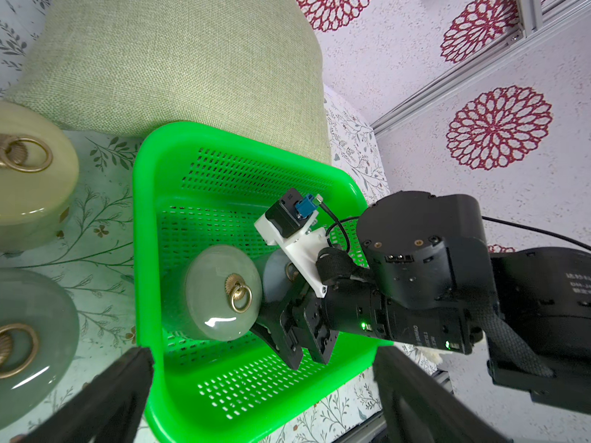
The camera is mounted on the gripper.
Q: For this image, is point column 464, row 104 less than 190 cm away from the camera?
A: Yes
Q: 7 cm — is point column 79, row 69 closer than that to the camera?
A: No
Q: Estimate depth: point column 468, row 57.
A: 75.2 cm, roughly.
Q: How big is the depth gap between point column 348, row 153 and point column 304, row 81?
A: That's about 32.3 cm.
